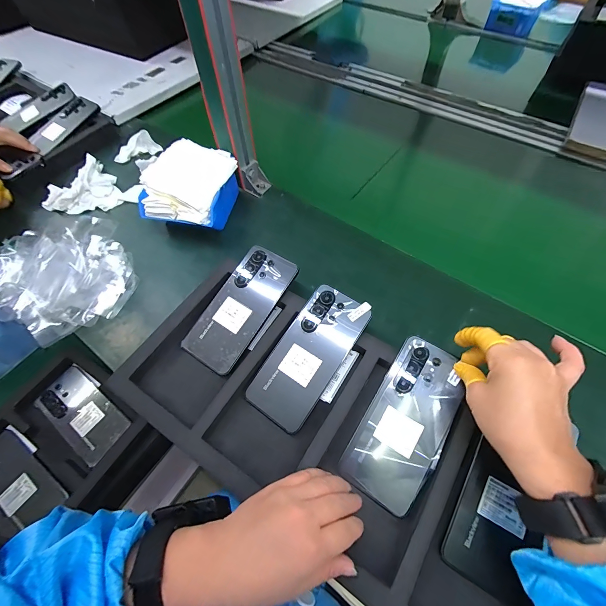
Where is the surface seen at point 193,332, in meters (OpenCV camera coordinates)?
(-0.141, 0.038, 0.384)

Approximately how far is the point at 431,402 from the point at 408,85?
0.81m

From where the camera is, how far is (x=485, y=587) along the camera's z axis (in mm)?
263

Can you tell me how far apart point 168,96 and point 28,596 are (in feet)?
3.00

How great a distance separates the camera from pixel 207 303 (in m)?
0.40

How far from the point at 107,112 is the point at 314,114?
1.74m

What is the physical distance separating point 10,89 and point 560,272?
2.84 metres

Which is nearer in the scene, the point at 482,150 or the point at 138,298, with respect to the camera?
the point at 138,298

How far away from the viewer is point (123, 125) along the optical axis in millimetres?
685

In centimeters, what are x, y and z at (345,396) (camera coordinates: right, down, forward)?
(4.7, 10.4, 33.1)

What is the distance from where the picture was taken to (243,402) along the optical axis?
341 millimetres

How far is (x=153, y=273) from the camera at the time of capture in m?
0.47

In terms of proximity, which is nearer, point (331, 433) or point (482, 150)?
point (331, 433)

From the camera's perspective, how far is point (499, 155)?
219.4 cm

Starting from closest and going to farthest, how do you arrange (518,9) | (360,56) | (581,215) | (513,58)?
(518,9) → (513,58) → (360,56) → (581,215)

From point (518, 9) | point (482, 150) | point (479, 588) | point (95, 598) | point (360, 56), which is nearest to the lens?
point (95, 598)

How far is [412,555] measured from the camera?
0.866 ft

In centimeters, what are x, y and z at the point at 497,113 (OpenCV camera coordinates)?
(44.9, -43.8, 69.1)

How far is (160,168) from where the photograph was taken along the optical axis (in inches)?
18.45

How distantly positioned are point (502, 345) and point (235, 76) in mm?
472

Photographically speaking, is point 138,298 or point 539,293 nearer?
point 138,298

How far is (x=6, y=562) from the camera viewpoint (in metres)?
0.23

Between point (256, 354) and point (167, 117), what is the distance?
732mm
